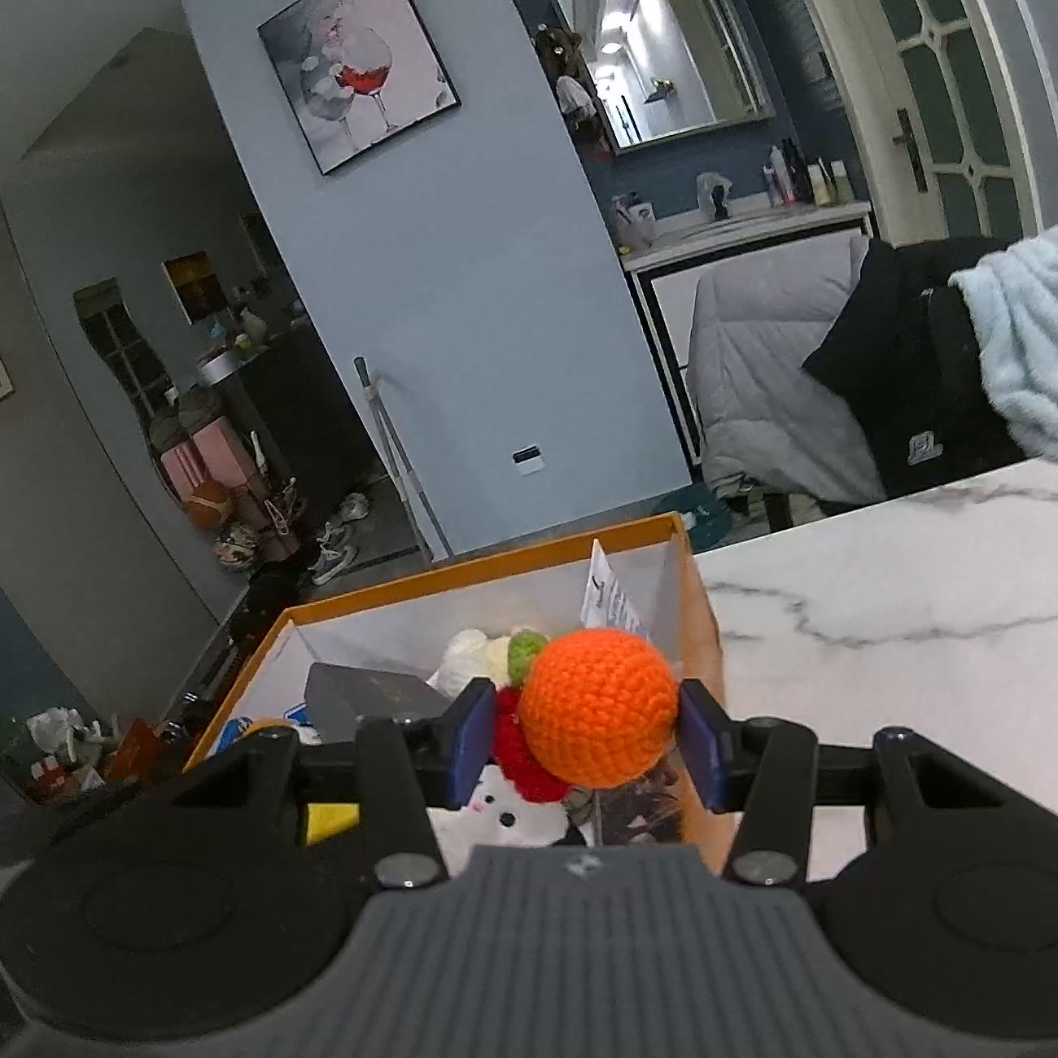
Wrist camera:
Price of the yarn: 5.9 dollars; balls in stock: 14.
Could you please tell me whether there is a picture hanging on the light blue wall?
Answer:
Yes, a framed picture is hanging on the light blue wall.
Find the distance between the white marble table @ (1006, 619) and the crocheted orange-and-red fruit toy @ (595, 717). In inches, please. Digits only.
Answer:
13.0
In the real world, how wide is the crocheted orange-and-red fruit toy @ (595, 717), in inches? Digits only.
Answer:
1.4
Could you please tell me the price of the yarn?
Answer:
The price of the yarn is 5.9 dollars.
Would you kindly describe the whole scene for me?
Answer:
A gripper holds a crocheted ball above an open box of assorted items, beside a white table with grey veining. Behind it is a home interior with a light blue wall, a washbasin area with a mirror, and a chair draped with clothing. To the left, a dim area holds shoes, bags and other belongings.
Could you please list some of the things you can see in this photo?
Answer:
I can see a gripper, an orange crocheted ball, an open box of soft items, a marble-patterned table, a draped chair, a mirror and a framed picture.
